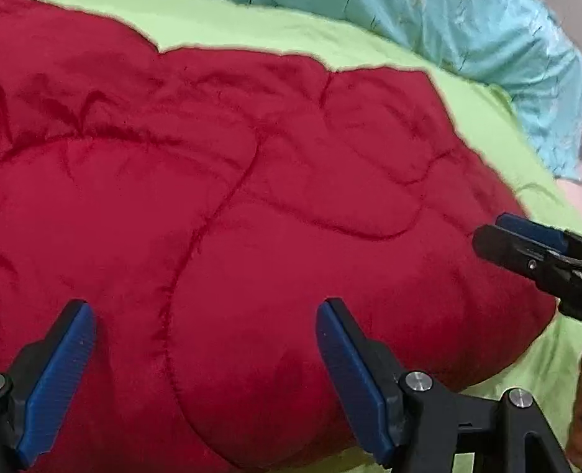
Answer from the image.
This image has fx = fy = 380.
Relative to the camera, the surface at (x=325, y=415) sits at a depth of 6 in.
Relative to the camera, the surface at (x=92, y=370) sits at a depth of 4 in.
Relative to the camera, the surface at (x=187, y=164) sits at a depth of 7 in.
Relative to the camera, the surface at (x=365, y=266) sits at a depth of 7 in.
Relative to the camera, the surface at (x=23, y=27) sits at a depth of 6 in.
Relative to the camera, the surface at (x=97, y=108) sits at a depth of 7 in.
